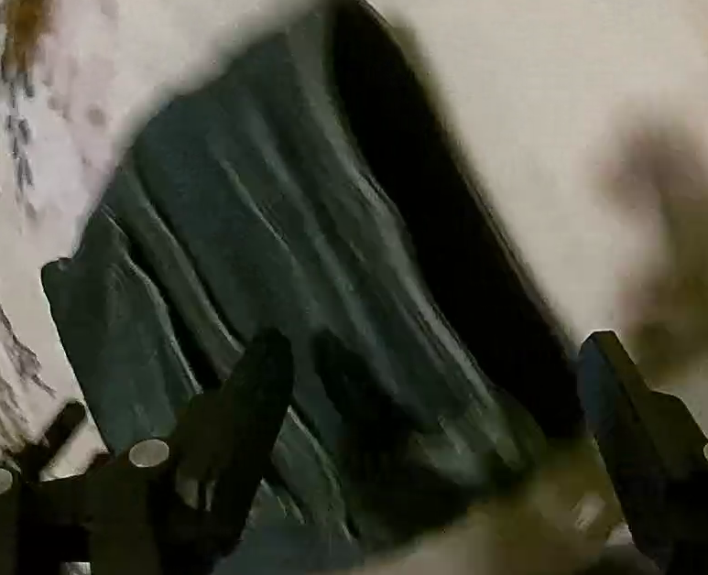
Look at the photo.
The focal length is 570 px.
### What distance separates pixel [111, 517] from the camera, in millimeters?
70 millimeters

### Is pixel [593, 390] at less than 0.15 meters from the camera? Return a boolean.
true

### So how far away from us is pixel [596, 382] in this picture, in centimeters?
10.0 centimeters

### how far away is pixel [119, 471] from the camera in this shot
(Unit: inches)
3.1 inches

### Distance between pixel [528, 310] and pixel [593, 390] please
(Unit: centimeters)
6.4 centimeters

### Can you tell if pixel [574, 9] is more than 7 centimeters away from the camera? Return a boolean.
true

